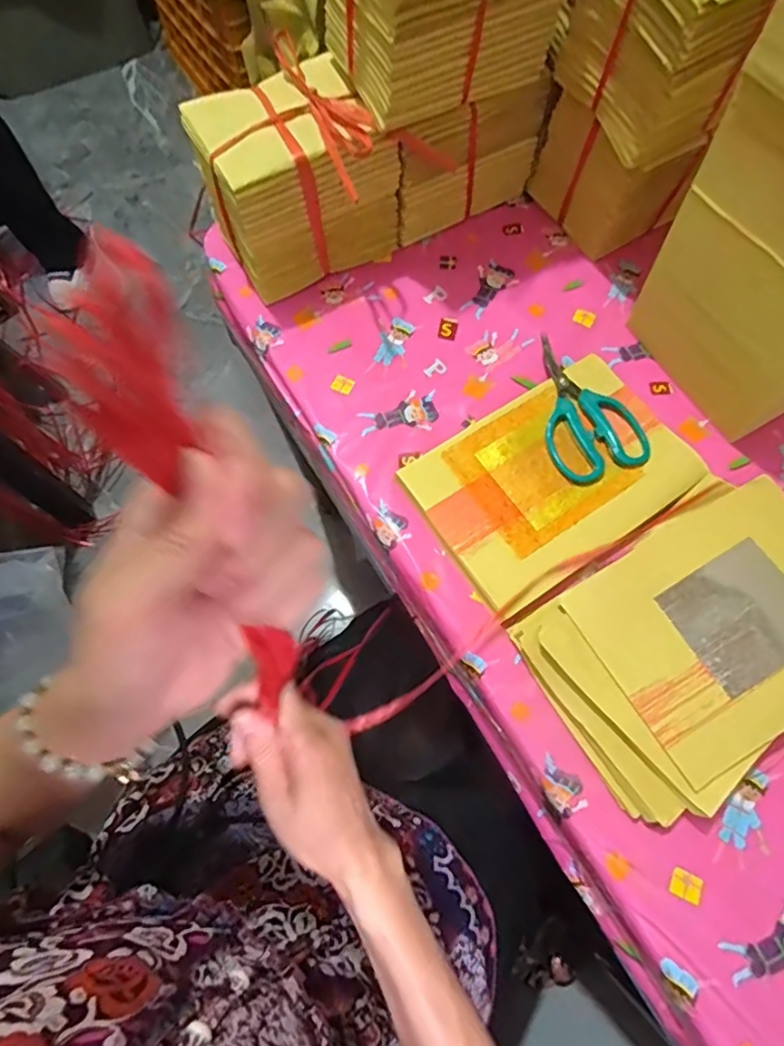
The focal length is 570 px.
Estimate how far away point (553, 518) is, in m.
0.505
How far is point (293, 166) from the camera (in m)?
0.494
